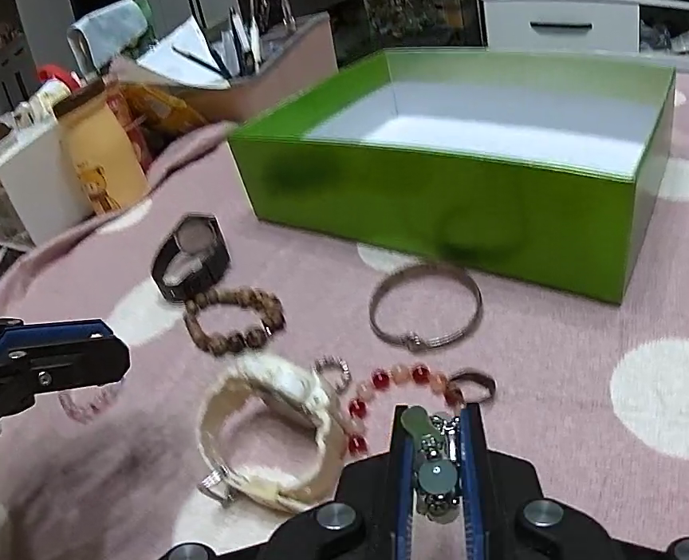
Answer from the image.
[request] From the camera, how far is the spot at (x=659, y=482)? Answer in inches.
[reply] 5.8 inches
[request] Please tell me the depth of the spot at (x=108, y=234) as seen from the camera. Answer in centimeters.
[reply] 45.4 centimeters
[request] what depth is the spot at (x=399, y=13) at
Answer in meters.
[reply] 1.864 meters
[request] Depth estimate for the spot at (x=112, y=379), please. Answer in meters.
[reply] 0.183 meters
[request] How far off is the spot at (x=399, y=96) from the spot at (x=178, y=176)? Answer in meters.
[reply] 0.252 meters
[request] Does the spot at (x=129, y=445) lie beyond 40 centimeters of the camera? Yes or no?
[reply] no
